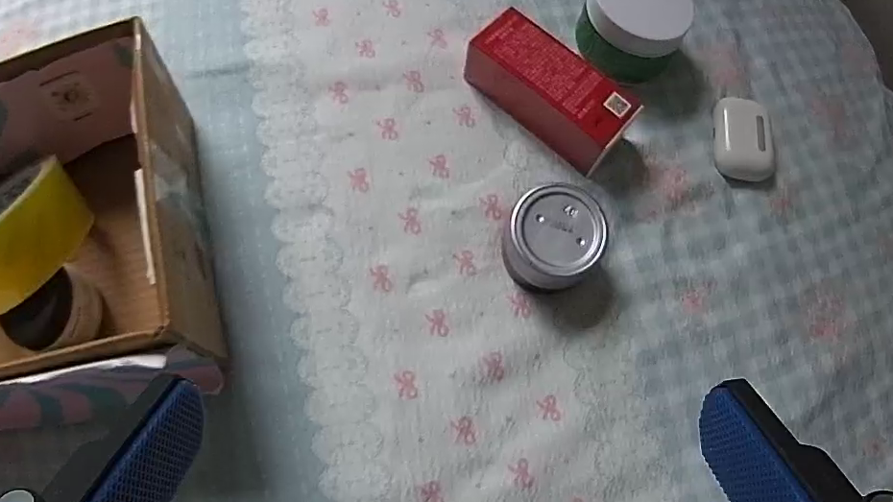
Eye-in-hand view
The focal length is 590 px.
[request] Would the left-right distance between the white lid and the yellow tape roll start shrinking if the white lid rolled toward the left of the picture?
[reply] yes
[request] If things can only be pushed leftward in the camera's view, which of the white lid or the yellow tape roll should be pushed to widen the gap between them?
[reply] the yellow tape roll
